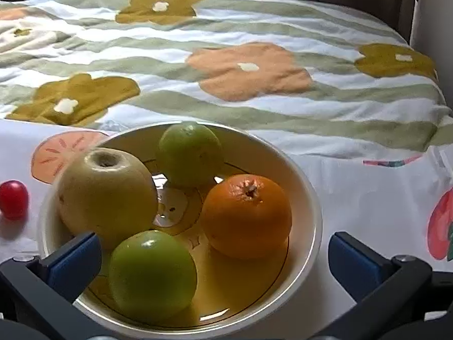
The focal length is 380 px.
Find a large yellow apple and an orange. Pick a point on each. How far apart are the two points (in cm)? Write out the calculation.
Large yellow apple: at (107, 198), depth ≈ 23.6 cm
Orange: at (248, 217), depth ≈ 23.5 cm
Gap in the image plane ≈ 9.1 cm
Depth gap = 23.6 - 23.5 = 0.1 cm
Total distance = √(gap in the image plane² + depth gap²) = √(9.1² + 0.1²) = 9.1 cm
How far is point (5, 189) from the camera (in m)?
0.28
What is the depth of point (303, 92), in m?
0.79
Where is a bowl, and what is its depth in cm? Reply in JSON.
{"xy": [309, 205], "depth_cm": 26.3}
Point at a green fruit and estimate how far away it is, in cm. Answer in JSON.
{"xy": [190, 147], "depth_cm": 29.4}
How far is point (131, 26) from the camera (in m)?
1.07
